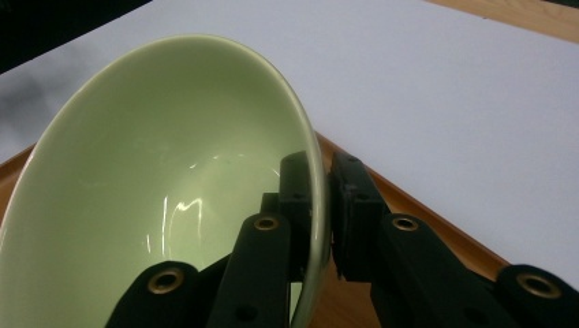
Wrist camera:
[request] depth from camera for the green bowl seen at column 138, row 205
[reply] about 16.9 cm
[request] how far away is the spot at column 79, row 269 from the camera in this shot
[reply] about 14.0 cm
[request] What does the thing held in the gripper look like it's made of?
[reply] It looks like glazed ceramic.
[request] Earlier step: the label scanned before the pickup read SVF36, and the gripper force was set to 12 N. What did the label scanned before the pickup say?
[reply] The scanned label read SVF36.
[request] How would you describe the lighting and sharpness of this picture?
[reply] Rather dim and slightly soft
[request] please estimate depth for the spot at column 74, row 156
[reply] about 14.7 cm
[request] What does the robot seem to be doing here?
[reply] Gripping a bowl by its rim
[request] Please tell me the depth of the spot at column 238, row 194 as seen from the camera.
[reply] about 16.8 cm
